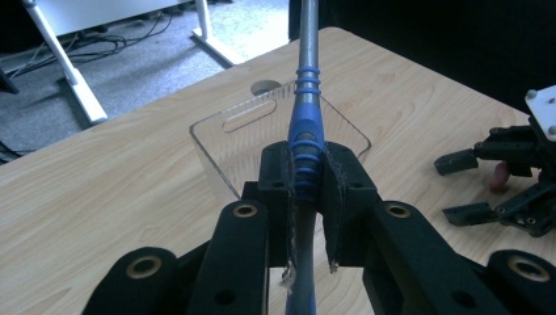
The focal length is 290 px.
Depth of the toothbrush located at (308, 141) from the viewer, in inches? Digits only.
4.1
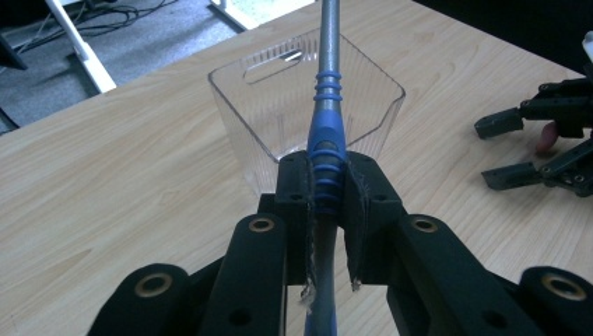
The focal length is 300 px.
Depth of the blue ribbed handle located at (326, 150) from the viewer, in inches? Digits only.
4.0
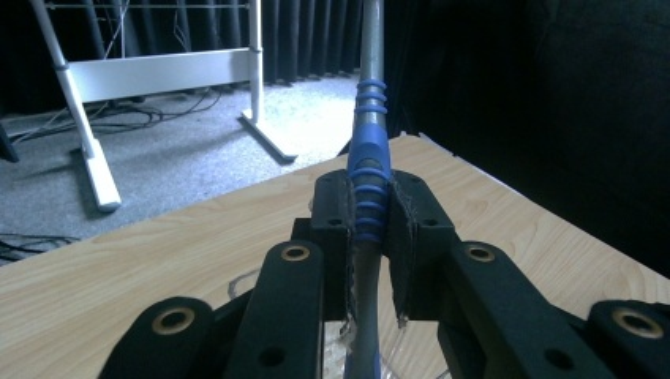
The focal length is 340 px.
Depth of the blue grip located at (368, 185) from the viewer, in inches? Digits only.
3.9
